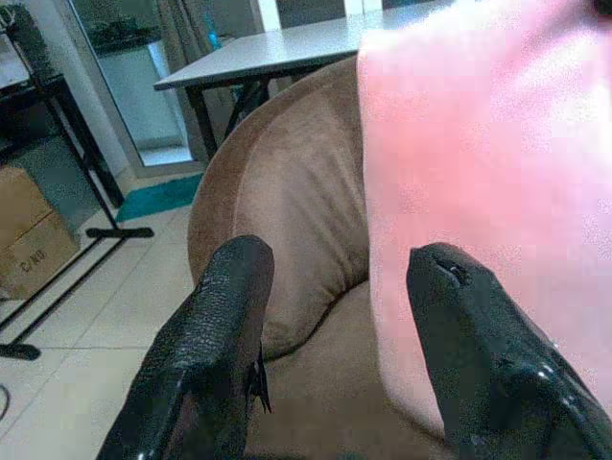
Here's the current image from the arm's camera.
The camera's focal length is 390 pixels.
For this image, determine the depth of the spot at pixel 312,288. Maybe 62.0 centimeters.
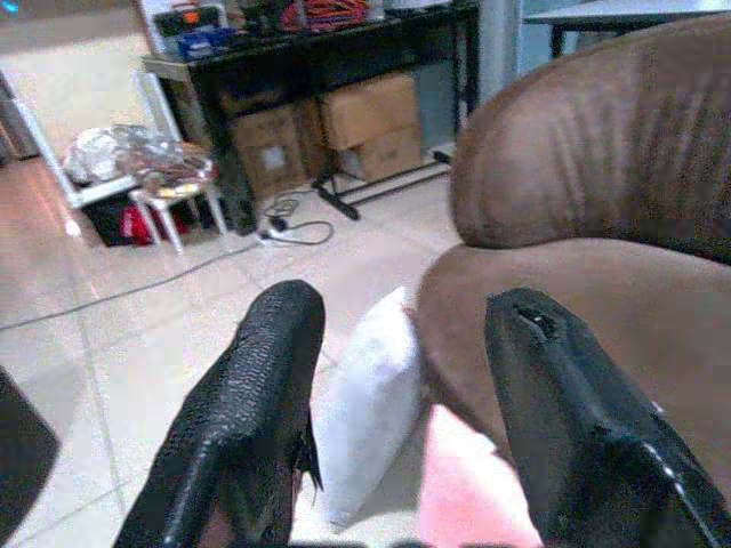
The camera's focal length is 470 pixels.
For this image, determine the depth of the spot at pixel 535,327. Maybe 8.0 centimeters.
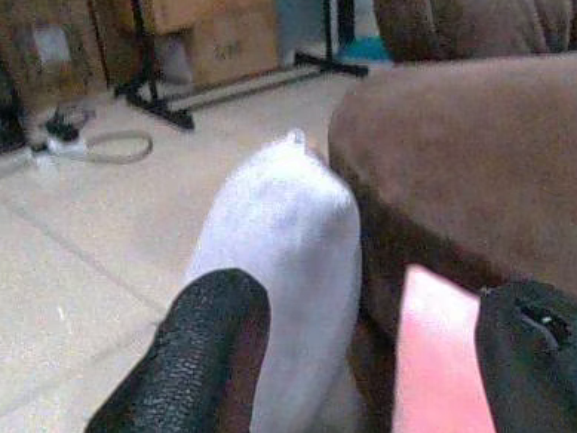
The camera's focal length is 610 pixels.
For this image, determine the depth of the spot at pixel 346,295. Maybe 48.6 centimeters.
